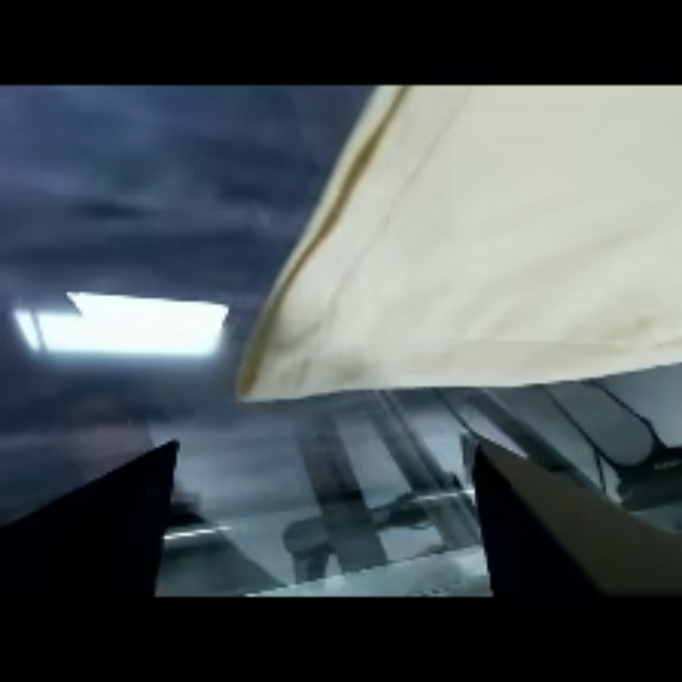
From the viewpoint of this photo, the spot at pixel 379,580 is 0.33 m away.
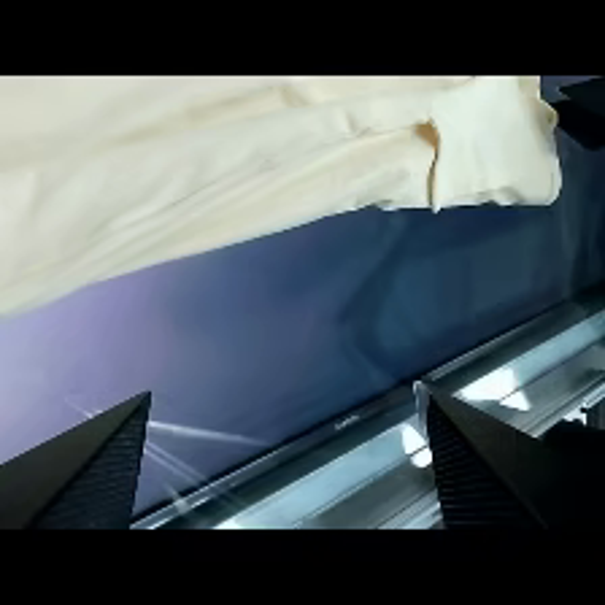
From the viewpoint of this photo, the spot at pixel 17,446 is 0.40 m away.
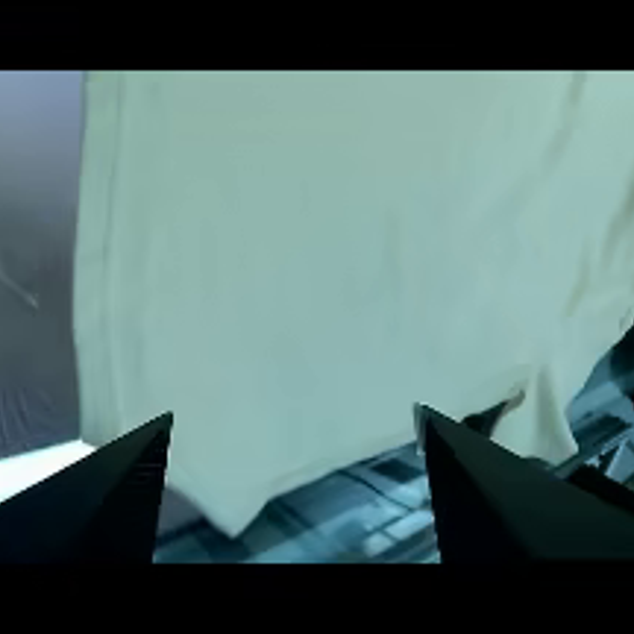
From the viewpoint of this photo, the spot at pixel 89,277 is 0.28 m away.
